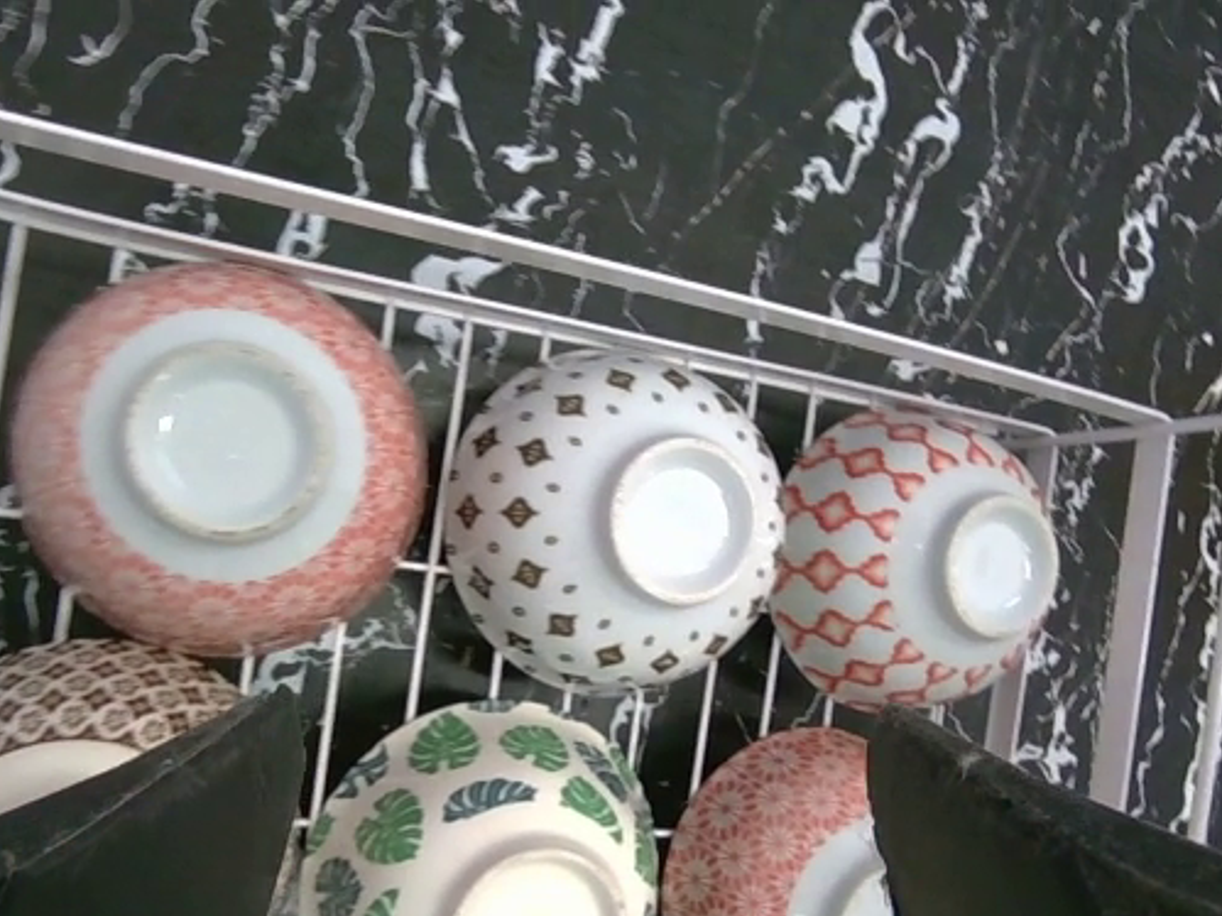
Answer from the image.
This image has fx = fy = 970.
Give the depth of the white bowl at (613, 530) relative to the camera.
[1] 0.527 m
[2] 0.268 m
2
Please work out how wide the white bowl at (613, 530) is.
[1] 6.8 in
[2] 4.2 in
2
